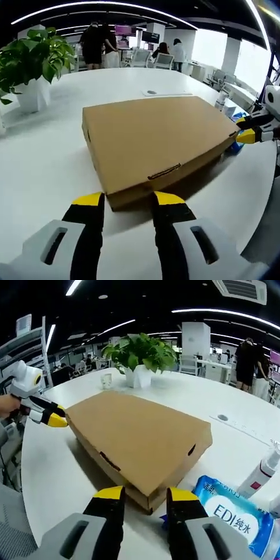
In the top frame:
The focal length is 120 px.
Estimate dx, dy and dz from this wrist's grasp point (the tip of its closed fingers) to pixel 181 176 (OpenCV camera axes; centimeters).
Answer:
(6.5, -0.5, 2.0)

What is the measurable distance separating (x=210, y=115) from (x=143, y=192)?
20.8 centimetres

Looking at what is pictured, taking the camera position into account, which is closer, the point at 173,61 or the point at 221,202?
the point at 221,202

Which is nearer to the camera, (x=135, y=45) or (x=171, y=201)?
(x=171, y=201)

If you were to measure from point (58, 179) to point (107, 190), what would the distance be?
147 mm

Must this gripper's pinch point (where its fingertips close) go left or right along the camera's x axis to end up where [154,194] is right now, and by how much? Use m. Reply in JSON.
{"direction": "right", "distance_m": 0.028}

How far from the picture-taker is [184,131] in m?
0.171

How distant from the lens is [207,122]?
0.202 metres

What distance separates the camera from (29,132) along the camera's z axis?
0.819 ft

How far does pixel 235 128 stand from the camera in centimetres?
20.7

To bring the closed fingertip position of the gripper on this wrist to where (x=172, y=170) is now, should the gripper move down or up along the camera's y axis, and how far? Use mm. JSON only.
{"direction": "up", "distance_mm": 19}

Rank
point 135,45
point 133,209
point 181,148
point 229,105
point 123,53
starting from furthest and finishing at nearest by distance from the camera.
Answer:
point 135,45
point 123,53
point 229,105
point 133,209
point 181,148

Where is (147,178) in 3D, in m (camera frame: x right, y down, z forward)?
(0.007, 0.036, 0.110)

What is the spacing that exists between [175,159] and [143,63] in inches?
111.06

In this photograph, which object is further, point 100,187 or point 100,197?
point 100,187

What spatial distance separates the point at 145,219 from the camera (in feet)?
0.521

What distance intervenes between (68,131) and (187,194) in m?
0.305

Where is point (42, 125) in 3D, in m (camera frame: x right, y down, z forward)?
(-0.289, -0.045, 0.281)

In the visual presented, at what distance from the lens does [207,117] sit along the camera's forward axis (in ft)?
0.704

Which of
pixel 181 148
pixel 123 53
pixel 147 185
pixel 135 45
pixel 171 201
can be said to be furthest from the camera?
pixel 135 45

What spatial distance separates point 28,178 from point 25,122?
0.244 metres

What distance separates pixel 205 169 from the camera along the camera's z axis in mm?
240

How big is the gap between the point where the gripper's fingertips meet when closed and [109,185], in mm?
27

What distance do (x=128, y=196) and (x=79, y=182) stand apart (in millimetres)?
121

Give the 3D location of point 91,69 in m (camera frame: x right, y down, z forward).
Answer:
(-1.013, -1.533, 2.215)

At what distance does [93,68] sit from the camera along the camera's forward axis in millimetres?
2221

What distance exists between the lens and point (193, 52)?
4.253 m
